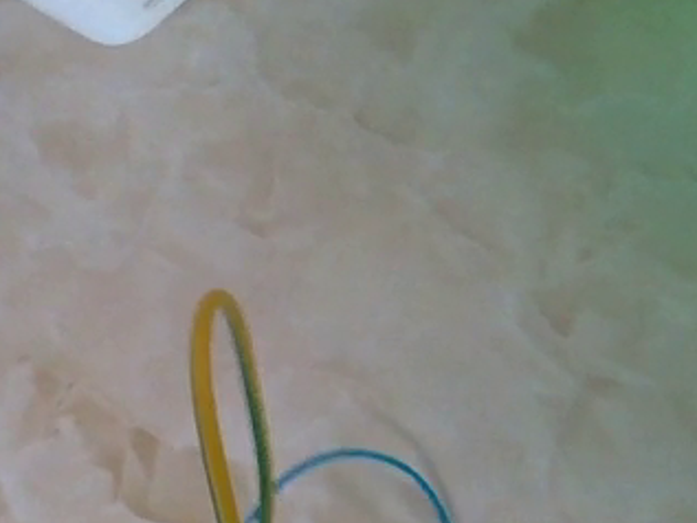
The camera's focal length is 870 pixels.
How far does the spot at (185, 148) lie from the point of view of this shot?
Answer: 262 millimeters from the camera.
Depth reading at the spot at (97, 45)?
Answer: It's 278 millimeters away.
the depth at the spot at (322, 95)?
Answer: Roughly 262 millimeters.
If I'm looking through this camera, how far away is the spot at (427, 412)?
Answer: It's about 228 millimeters away.
